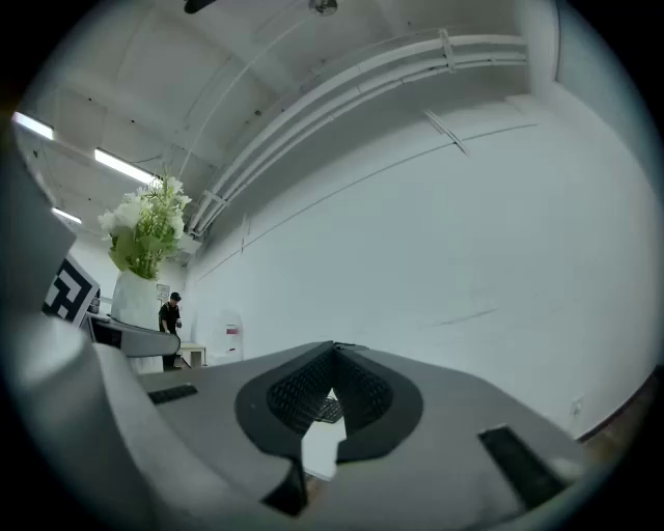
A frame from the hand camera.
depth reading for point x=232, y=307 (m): 1.96
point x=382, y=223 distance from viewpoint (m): 1.12
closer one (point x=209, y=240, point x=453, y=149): point x=453, y=149
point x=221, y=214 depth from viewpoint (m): 3.59
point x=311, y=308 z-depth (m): 1.23
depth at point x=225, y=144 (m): 2.02
